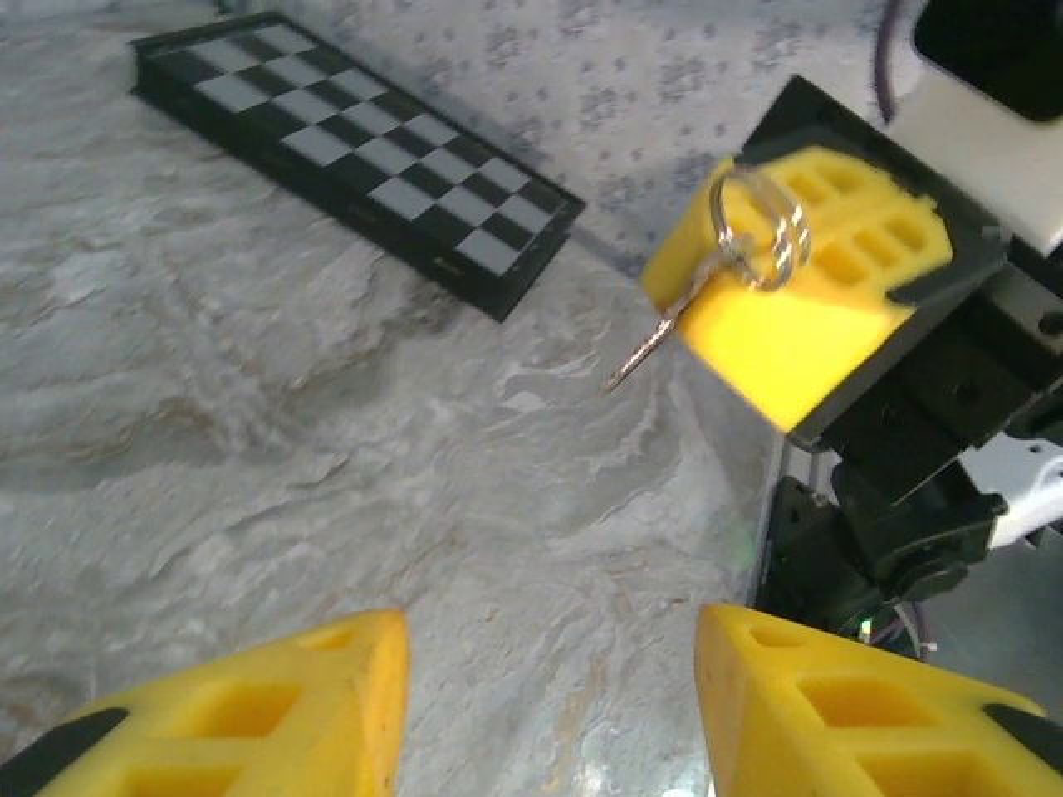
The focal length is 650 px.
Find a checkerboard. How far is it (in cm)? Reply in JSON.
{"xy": [256, 83], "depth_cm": 52.1}
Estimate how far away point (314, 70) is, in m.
0.57
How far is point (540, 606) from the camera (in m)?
0.39
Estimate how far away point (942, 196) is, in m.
0.14
